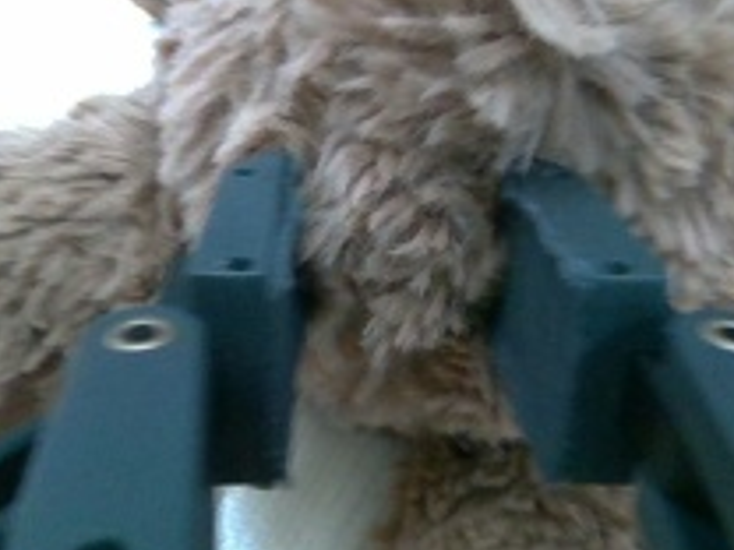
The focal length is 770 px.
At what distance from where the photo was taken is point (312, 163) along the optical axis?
4.08 inches

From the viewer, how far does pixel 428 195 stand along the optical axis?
0.326 ft

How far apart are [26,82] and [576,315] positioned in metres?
0.205

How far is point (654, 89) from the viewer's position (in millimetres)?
105

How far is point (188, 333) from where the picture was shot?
7.5 cm

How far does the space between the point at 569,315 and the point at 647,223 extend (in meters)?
0.033

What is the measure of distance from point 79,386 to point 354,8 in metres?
0.063

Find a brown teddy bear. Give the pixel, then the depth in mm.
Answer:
[584, 33], 100 mm

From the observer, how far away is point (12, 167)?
0.132 meters

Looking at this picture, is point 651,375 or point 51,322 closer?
point 651,375

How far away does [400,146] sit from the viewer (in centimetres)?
10.1

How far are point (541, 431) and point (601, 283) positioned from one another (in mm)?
20

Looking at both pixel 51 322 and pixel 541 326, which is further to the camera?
pixel 51 322

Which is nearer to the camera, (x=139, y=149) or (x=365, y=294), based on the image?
(x=365, y=294)

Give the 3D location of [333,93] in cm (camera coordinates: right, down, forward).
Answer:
(-0.5, -2.5, 10.3)

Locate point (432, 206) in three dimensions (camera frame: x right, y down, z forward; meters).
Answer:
(0.008, -0.009, 0.099)

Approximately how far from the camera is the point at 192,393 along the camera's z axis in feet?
0.221

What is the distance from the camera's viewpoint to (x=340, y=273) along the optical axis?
0.325 ft
